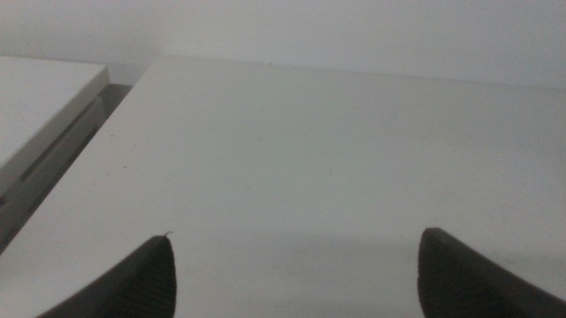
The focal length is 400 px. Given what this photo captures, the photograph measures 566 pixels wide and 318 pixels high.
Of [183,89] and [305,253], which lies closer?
[305,253]

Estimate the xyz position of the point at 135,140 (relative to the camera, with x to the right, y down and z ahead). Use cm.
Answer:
(-15.5, -2.0, 42.5)

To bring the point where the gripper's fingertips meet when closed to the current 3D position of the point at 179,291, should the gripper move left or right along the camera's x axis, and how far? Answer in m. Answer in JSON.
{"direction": "left", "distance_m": 0.075}

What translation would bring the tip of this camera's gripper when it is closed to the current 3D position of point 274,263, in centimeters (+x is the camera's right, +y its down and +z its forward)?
(-1.0, 4.8, 18.4)

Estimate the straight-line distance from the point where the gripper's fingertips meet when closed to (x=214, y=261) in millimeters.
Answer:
195

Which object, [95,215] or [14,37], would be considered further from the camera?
[14,37]

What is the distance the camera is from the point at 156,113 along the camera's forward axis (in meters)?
0.474

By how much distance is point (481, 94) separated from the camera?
59.7 centimetres

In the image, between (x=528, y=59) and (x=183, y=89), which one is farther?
(x=528, y=59)

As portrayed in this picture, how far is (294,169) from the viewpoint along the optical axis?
0.404m

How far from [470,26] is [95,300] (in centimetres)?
62.2

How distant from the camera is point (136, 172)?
38.0cm

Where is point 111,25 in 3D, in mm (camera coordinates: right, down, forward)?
(-249, -196, 587)

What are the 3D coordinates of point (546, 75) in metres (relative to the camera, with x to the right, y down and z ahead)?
(0.403, -0.128, 0.615)

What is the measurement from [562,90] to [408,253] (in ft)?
1.620

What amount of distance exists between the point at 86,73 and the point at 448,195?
467mm

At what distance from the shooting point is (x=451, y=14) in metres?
0.568

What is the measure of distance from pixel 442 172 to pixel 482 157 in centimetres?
6.9

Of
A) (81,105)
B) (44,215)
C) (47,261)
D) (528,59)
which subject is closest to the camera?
(47,261)

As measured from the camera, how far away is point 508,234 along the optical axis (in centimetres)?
35.0

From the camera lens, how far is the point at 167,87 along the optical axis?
0.535m

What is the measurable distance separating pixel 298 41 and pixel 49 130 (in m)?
0.349

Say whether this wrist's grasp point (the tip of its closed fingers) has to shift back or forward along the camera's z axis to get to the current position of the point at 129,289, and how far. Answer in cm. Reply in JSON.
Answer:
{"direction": "back", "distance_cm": 3.1}

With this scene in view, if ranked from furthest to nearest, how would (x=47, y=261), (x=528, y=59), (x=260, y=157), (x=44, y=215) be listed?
(x=528, y=59) > (x=260, y=157) > (x=44, y=215) > (x=47, y=261)

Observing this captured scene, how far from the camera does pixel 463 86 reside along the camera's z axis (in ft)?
2.031

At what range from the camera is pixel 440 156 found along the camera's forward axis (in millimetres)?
447

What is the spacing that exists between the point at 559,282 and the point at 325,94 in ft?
1.123
